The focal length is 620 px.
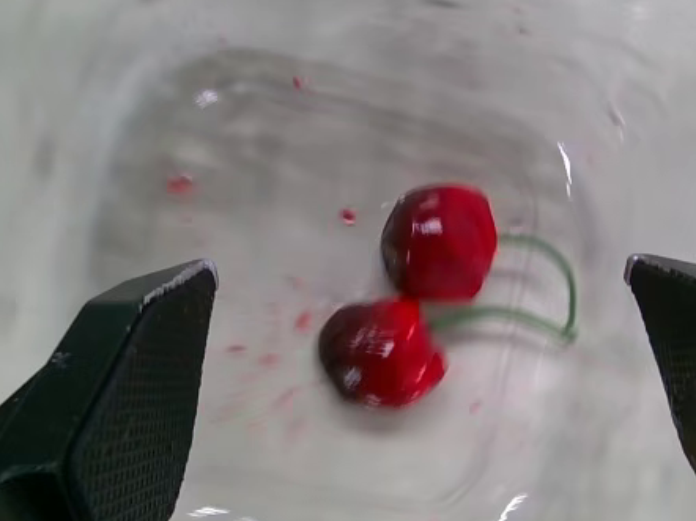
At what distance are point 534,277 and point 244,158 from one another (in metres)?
0.084

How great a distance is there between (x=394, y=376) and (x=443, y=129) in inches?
2.62

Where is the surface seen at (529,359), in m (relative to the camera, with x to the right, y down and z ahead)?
(0.049, 0.026, 0.165)

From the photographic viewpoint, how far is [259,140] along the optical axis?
0.532 feet

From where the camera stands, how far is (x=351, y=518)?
161 millimetres

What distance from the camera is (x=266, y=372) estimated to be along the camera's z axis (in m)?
0.161

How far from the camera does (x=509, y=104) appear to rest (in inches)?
6.52

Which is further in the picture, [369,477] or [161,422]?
[369,477]

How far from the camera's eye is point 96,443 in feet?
0.202

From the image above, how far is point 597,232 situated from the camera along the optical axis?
167 millimetres

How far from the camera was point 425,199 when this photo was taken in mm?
155

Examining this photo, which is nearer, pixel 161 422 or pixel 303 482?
pixel 161 422

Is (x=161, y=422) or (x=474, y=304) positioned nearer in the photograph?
(x=161, y=422)

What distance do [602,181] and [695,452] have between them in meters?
0.100

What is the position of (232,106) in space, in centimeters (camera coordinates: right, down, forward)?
(-3.0, -4.0, 16.1)

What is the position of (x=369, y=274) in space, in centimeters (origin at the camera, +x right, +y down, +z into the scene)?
(0.6, 0.4, 16.4)

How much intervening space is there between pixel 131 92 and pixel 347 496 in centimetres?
11.7

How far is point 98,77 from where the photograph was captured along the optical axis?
0.157 meters

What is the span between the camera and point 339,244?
0.163m

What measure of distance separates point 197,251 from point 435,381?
0.070 m

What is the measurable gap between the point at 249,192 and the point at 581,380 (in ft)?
0.333
